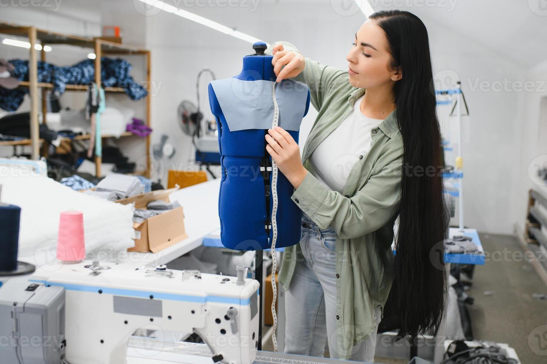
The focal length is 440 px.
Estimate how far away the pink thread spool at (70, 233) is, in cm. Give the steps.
Opposite edges: (71, 210), (70, 263)
Actual span ≈ 16.6 cm
Span in pixels = sqrt((71 - 70)^2 + (263 - 210)^2) = 53 px
Distance from the camera = focal length * actual span / span in pixels = 440 * 16.6 / 53 = 137.8 cm
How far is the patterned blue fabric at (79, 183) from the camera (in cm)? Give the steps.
Opposite edges: (59, 181), (95, 185)
Actual span ≈ 18.3 cm
Span in pixels = sqrt((95 - 59)^2 + (185 - 181)^2) = 36 px
Distance from the camera = focal length * actual span / span in pixels = 440 * 18.3 / 36 = 223.7 cm
